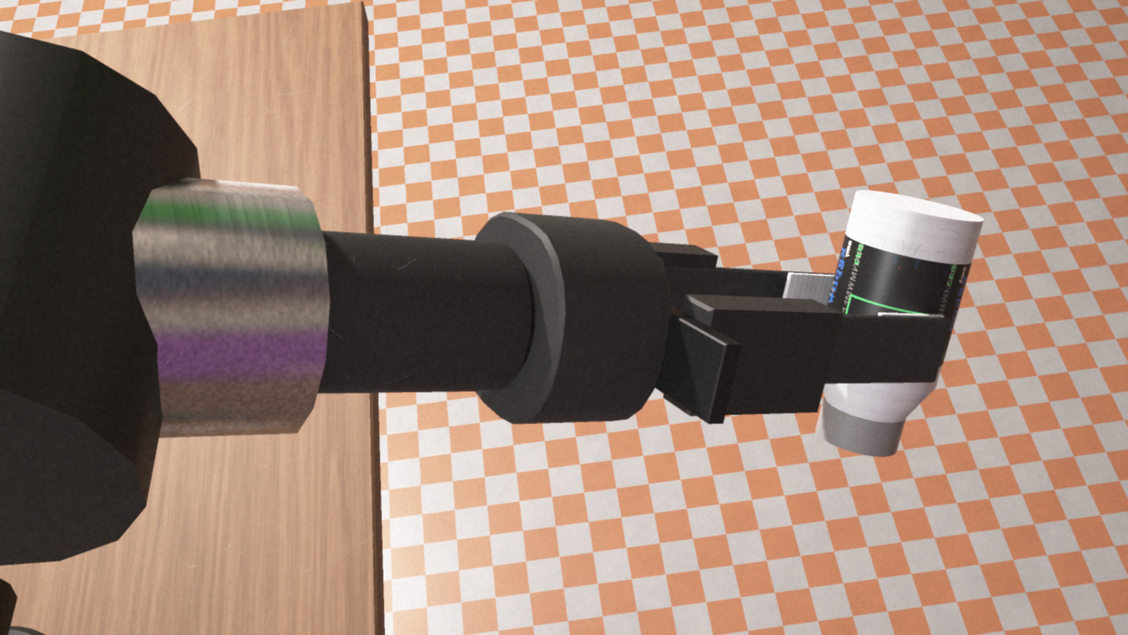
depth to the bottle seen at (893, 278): 380 millimeters
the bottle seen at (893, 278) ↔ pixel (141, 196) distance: 242 millimeters
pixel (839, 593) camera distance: 1599 millimeters
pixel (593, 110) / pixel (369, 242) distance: 1961 millimeters
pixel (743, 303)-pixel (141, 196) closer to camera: pixel (141, 196)
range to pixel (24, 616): 747 millimeters
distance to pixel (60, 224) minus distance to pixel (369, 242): -61 millimeters
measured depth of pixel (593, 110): 2213 millimeters
